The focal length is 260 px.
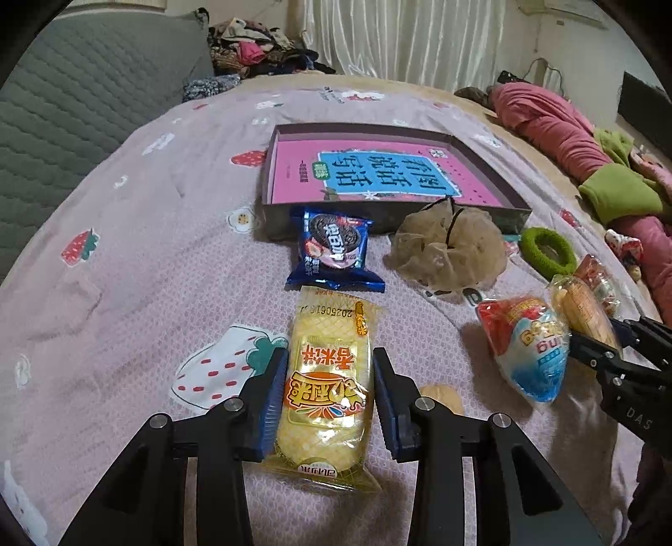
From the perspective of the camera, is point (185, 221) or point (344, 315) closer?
point (344, 315)

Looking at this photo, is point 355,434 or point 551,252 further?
point 551,252

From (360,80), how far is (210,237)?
127.9 cm

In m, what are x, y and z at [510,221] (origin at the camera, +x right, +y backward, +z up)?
(0.205, -0.241, 0.076)

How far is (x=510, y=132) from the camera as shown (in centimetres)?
65.2

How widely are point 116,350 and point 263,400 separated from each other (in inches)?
5.53

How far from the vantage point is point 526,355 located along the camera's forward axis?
0.11 metres

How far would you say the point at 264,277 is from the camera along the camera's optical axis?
18.7 centimetres

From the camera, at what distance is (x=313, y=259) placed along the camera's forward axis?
0.594 feet

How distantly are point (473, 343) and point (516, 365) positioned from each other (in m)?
0.04

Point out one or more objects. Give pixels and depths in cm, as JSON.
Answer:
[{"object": "bed", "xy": [126, 261], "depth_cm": 18.3}, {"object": "yellow rice-cracker pack", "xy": [326, 393], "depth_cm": 10.1}]

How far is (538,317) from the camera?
0.11m

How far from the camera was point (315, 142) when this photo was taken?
13.98 inches

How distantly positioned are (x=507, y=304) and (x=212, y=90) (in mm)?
1254

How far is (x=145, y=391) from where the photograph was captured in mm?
118

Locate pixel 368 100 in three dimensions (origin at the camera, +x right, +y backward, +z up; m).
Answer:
(0.096, -0.553, 0.495)

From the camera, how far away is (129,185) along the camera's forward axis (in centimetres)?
26.9

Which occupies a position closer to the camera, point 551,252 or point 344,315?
point 344,315
